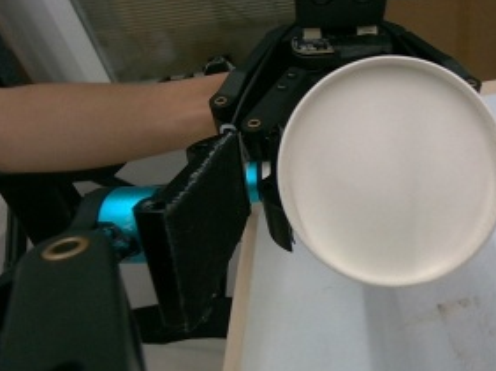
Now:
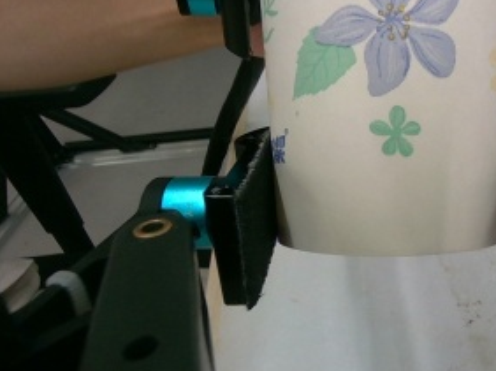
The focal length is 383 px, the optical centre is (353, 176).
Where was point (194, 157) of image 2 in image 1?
hidden
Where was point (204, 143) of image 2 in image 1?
hidden
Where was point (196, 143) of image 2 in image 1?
hidden
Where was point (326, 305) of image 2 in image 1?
out of view
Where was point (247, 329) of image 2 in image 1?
out of view
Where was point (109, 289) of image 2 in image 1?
on the gripper
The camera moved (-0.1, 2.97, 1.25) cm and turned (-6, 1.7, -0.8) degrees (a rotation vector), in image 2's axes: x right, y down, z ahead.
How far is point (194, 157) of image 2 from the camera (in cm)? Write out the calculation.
In image 1: hidden, so can't triangulate
Estimated depth: about 147.0 cm
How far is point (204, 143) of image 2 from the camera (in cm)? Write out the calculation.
In image 1: hidden, so can't triangulate
Estimated depth: about 153.0 cm
